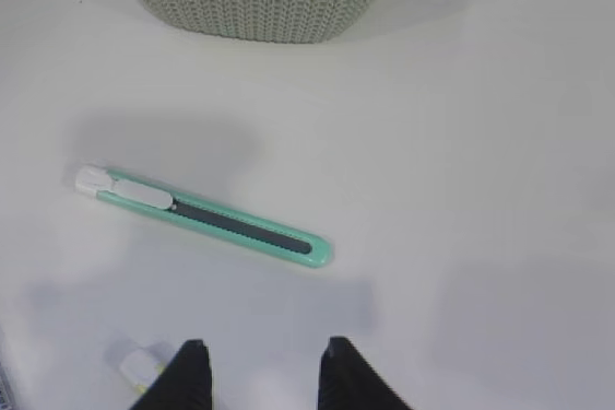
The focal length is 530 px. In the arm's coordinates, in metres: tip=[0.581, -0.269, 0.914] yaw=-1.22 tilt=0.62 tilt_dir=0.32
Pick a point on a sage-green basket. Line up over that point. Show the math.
Sage-green basket: pixel (267, 21)
Spot straight below the gripper: (250, 350)
Gap right in the picture ≈ 0.009 m
Gap up in the picture ≈ 0.163 m
Picture right, in the arm's axes = (cos(yaw), sin(yaw)) = (cos(-1.22), sin(-1.22)) = (0.344, -0.939)
Picture up, in the arm's axes = (-sin(yaw), cos(yaw)) = (0.939, 0.344)
Move = gap right · picture right + gap up · picture up = 0.009 · (0.344, -0.939) + 0.163 · (0.939, 0.344) = (0.156, 0.048) m
Target = tip + move = (0.581, -0.269) + (0.156, 0.048) = (0.737, -0.221) m
Length of the move = √(0.156² + 0.048²) = 0.163 m
Lined up already (within 0.02 m)? 0.163 ≥ 0.02, so no
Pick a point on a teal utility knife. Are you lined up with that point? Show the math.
Teal utility knife: pixel (114, 186)
Spot straight below the gripper: (250, 350)
Gap right in the picture ≈ -0.066 m
Gap up in the picture ≈ 0.078 m
Picture right, in the arm's axes = (cos(yaw), sin(yaw)) = (cos(-1.22), sin(-1.22)) = (0.344, -0.939)
Picture up, in the arm's axes = (-sin(yaw), cos(yaw)) = (0.939, 0.344)
Move = gap right · picture right + gap up · picture up = -0.066 · (0.344, -0.939) + 0.078 · (0.939, 0.344) = (0.051, 0.089) m
Target = tip + move = (0.581, -0.269) + (0.051, 0.089) = (0.632, -0.180) m
Length of the move = √(0.051² + 0.089²) = 0.103 m
Lined up (within 0.02 m)? 0.103 ≥ 0.02, so no
